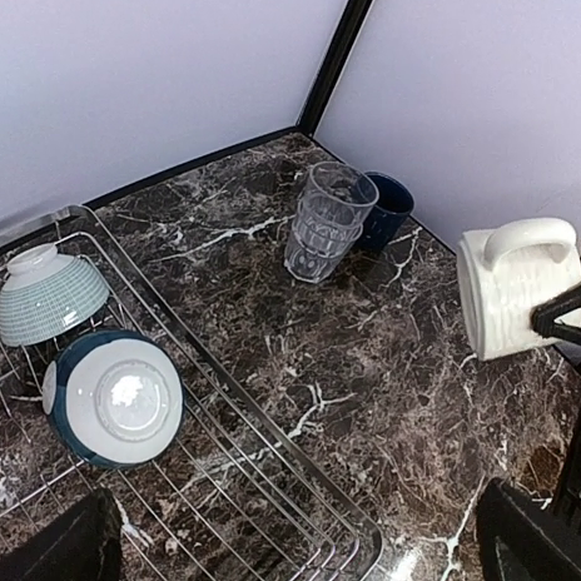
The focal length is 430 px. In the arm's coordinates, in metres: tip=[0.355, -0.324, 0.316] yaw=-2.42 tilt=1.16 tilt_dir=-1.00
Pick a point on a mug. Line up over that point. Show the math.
Mug: pixel (514, 291)
Where the gripper would land: (187, 567)
Error right in the picture ≈ 0.167 m
Error up in the picture ≈ 0.147 m
Picture right, in the arm's axes = (cos(yaw), sin(yaw)) = (cos(-2.42), sin(-2.42)) = (-0.751, -0.661)
Picture up, in the arm's axes = (-sin(yaw), cos(yaw)) = (0.661, -0.751)
Move = error right × picture right + error up × picture up = 0.167 × (-0.751, -0.661) + 0.147 × (0.661, -0.751) = (-0.028, -0.221) m
Goal = tip + move = (0.355, -0.324) + (-0.028, -0.221) = (0.327, -0.545) m
Distance to move = √((-0.028)² + (-0.221)²) = 0.223 m
Lined up before moving (within 0.02 m)? 0.223 ≥ 0.02, so no
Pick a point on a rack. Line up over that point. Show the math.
Rack: pixel (213, 485)
Where the gripper would land: (187, 567)
Error right in the picture ≈ 0.018 m
Error up in the picture ≈ 0.080 m
Picture right, in the arm's axes = (cos(yaw), sin(yaw)) = (cos(-2.42), sin(-2.42)) = (-0.751, -0.661)
Picture up, in the arm's axes = (-sin(yaw), cos(yaw)) = (0.661, -0.751)
Move = error right × picture right + error up × picture up = 0.018 × (-0.751, -0.661) + 0.080 × (0.661, -0.751) = (0.039, -0.072) m
Goal = tip + move = (0.355, -0.324) + (0.039, -0.072) = (0.394, -0.396) m
Distance to move = √(0.039² + (-0.072)²) = 0.082 m
Lined up before moving (within 0.02 m)? 0.082 ≥ 0.02, so no
